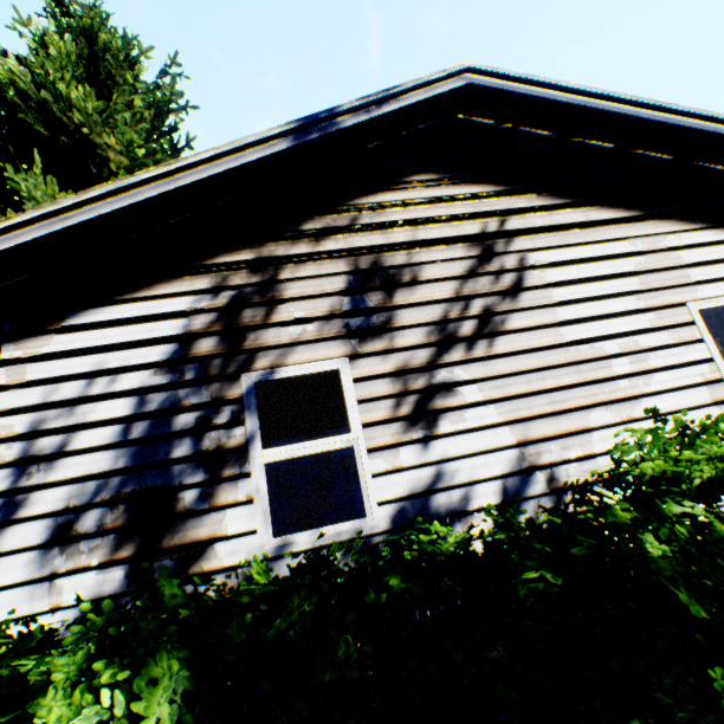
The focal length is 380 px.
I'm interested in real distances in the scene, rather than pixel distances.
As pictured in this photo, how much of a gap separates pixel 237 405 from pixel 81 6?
17575mm

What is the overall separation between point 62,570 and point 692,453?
180 inches

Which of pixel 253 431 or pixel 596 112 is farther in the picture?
pixel 596 112

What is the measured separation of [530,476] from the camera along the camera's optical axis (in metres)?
3.58

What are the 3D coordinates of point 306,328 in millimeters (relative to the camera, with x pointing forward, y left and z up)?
(3842, 559, 344)

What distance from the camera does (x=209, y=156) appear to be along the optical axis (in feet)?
12.0

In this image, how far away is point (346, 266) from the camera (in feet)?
13.5

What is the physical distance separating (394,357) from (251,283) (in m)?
1.68

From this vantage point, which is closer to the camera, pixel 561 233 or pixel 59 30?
pixel 561 233

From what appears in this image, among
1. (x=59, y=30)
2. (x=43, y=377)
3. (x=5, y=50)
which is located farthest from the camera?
(x=59, y=30)

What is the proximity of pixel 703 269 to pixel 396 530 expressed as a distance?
15.7 ft

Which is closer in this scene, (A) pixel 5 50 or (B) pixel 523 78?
(B) pixel 523 78

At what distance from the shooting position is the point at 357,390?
3687mm

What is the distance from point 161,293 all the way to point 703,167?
23.1 ft

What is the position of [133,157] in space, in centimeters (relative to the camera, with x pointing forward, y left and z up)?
(1179, 714, 637)

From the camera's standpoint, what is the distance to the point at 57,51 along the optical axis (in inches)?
446

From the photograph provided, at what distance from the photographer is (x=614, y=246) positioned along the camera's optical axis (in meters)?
4.50

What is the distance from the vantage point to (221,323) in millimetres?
3777

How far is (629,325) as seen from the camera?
418 centimetres

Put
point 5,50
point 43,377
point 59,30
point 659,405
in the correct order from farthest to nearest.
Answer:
point 59,30 > point 5,50 > point 659,405 > point 43,377

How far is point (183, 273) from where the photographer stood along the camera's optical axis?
391cm

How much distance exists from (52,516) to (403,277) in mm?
3828

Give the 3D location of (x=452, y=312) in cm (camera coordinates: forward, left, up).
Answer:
(404, -97, 53)
